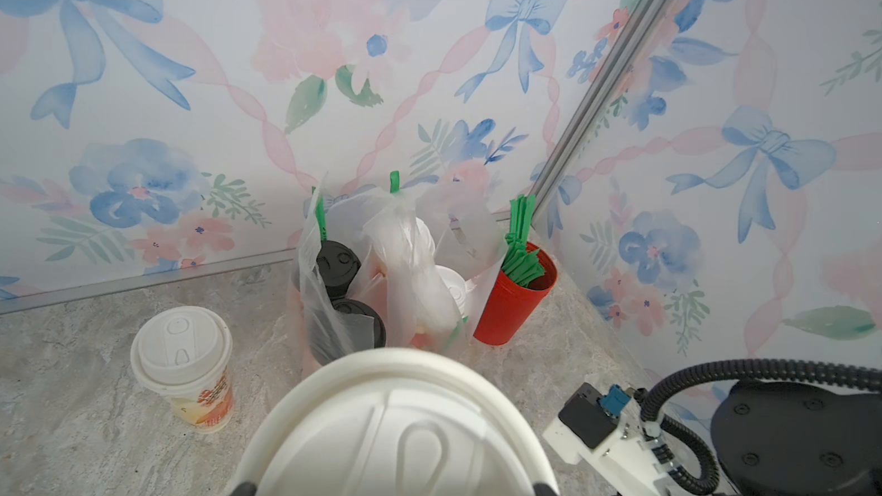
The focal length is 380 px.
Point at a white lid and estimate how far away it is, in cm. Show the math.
Pixel: (177, 342)
Edges: (167, 310), (197, 379)
Size in the image = √((197 − 167)² + (379 − 310)²) = 75 px
True size ≈ 7.7 cm
Distance = focal length × true size / size in the image = 380 × 7.7 / 75 = 39.0 cm
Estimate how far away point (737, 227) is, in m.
0.60
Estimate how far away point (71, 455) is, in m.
0.45
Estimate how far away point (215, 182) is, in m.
0.56
